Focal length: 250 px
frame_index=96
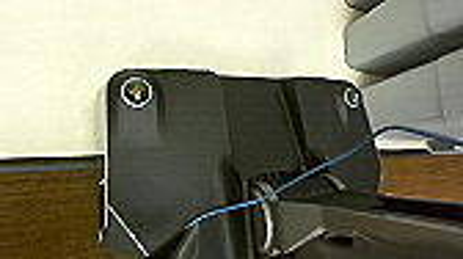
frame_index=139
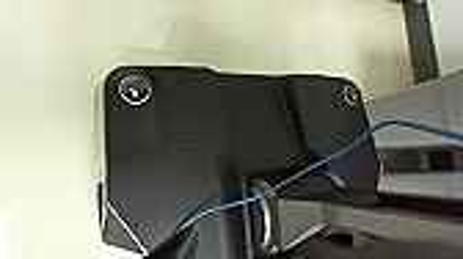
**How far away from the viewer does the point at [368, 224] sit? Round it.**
11 inches.

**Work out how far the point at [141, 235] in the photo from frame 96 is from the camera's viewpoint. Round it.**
16 inches.

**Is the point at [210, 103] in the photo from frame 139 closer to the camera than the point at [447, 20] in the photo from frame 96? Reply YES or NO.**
YES.

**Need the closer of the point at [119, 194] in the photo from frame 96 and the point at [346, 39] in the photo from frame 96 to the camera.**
The point at [119, 194] in the photo from frame 96.

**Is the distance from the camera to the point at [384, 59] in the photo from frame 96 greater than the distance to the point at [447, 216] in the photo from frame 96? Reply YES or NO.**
YES.

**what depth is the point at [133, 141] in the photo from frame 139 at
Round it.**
17 inches.

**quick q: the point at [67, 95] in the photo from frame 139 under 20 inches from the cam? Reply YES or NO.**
NO.

